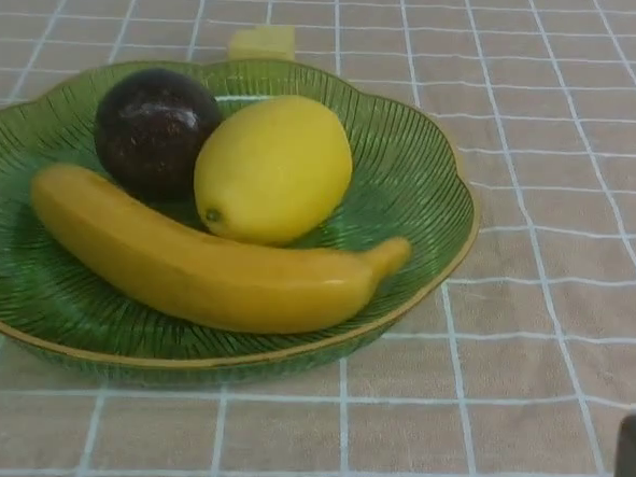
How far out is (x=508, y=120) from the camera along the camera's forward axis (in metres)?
0.580

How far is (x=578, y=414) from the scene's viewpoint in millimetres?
386

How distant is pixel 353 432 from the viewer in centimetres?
37.7

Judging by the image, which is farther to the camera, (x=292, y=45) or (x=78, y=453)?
(x=292, y=45)

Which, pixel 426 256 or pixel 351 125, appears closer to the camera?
pixel 426 256

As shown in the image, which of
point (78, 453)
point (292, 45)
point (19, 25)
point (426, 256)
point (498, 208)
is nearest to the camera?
point (78, 453)

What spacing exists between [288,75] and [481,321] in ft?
0.612

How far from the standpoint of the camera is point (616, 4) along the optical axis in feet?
2.367

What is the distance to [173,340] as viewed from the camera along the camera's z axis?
0.413 meters

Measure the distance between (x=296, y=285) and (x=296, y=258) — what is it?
15 millimetres

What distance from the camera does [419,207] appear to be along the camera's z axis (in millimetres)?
478

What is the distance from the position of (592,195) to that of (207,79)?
21.7cm

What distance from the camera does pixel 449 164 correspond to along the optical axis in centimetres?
47.5

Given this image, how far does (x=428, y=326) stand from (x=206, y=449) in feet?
0.381

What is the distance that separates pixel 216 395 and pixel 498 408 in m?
0.113

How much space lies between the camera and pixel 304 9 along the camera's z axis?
70.5cm

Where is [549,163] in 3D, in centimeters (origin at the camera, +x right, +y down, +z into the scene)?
(12.9, -4.2, 54.2)

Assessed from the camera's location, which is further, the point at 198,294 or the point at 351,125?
the point at 351,125

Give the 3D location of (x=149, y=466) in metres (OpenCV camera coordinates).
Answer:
(-0.062, 0.085, 0.362)

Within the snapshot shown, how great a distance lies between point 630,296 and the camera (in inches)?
17.62

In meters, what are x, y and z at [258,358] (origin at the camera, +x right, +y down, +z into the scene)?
(-0.022, 0.044, 0.356)

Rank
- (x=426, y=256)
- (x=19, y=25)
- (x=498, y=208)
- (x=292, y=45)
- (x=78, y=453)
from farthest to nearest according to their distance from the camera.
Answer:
(x=19, y=25)
(x=292, y=45)
(x=498, y=208)
(x=426, y=256)
(x=78, y=453)

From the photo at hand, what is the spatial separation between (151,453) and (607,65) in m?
0.423
